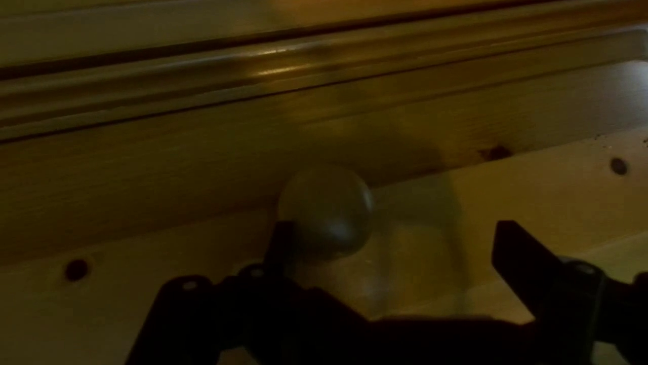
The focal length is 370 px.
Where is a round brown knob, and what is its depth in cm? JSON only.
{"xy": [329, 203], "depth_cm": 16.4}
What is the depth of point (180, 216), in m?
0.176
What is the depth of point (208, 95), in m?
0.200
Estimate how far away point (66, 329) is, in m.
0.152
